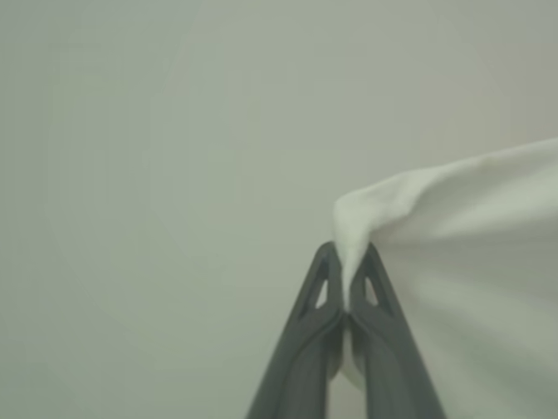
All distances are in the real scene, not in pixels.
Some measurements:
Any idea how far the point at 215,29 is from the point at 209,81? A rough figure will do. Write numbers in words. five centimetres
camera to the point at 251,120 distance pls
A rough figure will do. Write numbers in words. forty-two centimetres
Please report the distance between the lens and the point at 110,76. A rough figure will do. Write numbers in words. forty-three centimetres
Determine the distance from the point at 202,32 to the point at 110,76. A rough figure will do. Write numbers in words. ten centimetres
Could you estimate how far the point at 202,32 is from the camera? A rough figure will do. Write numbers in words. forty centimetres
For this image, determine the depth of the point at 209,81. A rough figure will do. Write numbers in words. forty-one centimetres
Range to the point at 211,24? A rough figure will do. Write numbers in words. forty centimetres
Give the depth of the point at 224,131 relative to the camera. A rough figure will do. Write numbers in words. forty-two centimetres
